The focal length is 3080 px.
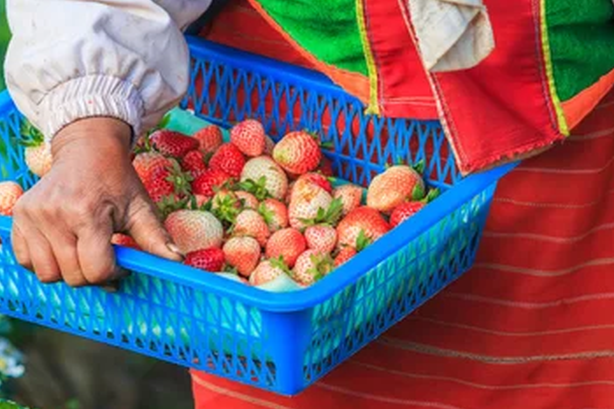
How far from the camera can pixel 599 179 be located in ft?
14.2

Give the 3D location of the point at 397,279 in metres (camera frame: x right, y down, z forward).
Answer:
(0.11, 0.09, 3.85)

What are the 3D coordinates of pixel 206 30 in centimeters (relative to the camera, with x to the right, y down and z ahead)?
(-15, -26, 461)

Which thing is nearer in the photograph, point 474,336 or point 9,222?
point 9,222

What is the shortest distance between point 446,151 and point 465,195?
1.48ft

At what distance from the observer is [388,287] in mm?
3824

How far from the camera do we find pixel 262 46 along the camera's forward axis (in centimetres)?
454

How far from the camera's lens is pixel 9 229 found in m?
3.75

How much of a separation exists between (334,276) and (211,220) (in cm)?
70

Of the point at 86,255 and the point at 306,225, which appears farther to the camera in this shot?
the point at 306,225

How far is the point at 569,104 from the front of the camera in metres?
4.09

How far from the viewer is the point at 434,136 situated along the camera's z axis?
4329 millimetres

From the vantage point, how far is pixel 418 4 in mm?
3706

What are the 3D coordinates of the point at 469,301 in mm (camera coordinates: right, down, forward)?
(232, 138, 4417)

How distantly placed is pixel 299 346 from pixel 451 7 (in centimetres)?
46

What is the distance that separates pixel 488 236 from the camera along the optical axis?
4327 millimetres

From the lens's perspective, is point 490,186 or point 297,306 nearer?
point 297,306

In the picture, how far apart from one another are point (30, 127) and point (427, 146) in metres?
0.59

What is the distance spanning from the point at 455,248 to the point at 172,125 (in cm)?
81

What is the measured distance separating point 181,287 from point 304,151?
842 mm

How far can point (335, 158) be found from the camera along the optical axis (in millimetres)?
4607
